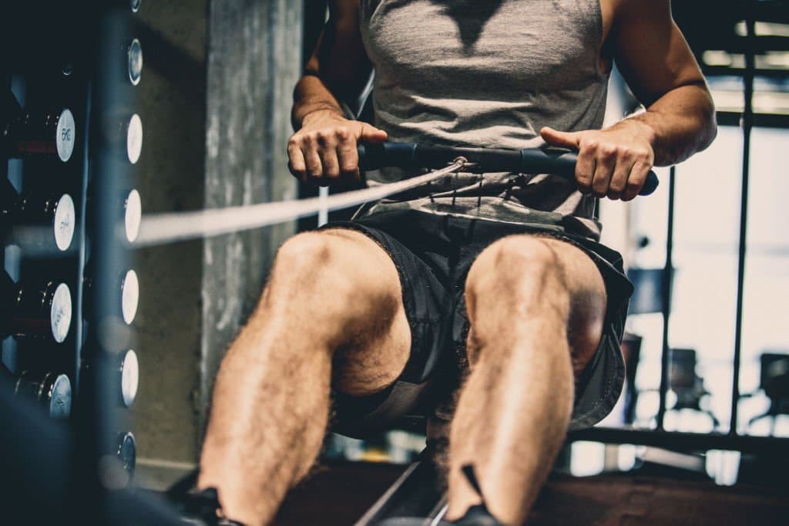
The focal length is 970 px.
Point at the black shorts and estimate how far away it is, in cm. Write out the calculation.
Pixel: (448, 323)
Opposite edges: (325, 226), (623, 323)
Size in the image = √((623 − 325)² + (323 − 226)²) = 313 px
True size ≈ 42.0 cm
Depth = focal length × true size / size in the image = 970 × 42.0 / 313 = 130.2 cm
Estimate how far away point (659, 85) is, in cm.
147.1
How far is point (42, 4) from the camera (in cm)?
145.2
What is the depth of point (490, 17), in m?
1.428
